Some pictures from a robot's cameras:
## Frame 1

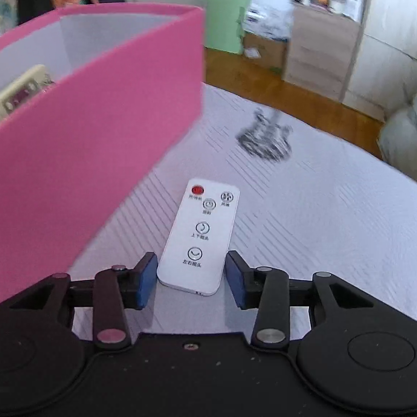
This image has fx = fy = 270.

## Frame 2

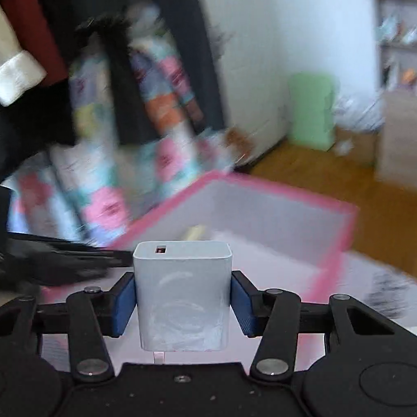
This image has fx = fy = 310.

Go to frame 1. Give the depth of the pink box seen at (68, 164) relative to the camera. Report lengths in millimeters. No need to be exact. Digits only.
129

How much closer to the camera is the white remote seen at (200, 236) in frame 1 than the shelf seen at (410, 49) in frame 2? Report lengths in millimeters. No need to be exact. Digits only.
1052

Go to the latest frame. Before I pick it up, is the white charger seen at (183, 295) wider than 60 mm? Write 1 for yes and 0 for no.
0

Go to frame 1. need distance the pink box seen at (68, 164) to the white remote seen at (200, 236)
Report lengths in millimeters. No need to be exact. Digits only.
94

